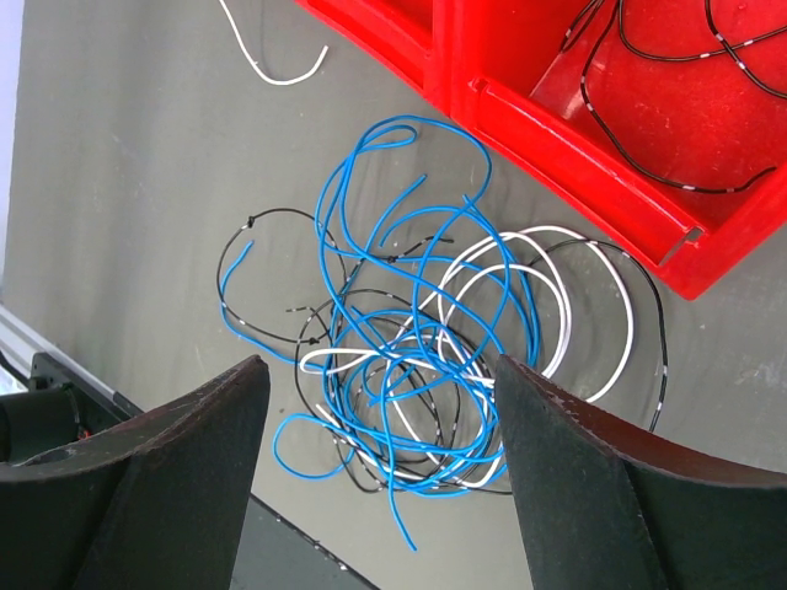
left or right for the red divided plastic tray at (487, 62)
Answer:
Right
gripper pushed 10 in where it points... still short of the red divided plastic tray? Yes or no?
Answer:
No
